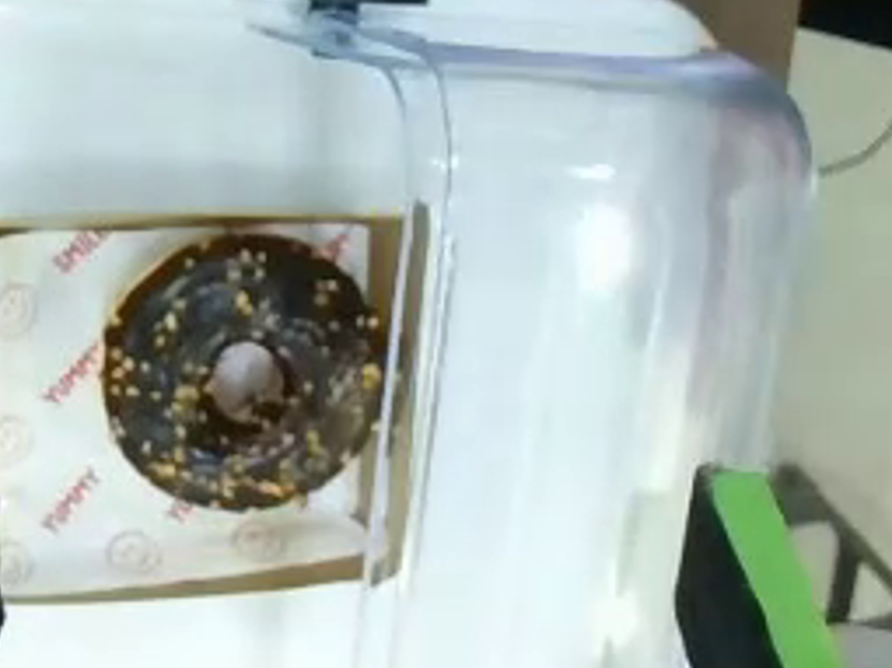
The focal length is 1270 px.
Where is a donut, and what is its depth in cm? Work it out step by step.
Location: (243, 375)
Edge pixels: (103, 372), (383, 372)
Apparent size = 383 - 103 = 280 px
Real size ≈ 9.0 cm
Distance = focal length * real size / apparent size = 1270 * 9.0 / 280 = 40.8 cm
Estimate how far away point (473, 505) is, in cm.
45.7
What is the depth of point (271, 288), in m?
0.397
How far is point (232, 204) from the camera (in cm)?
40.6
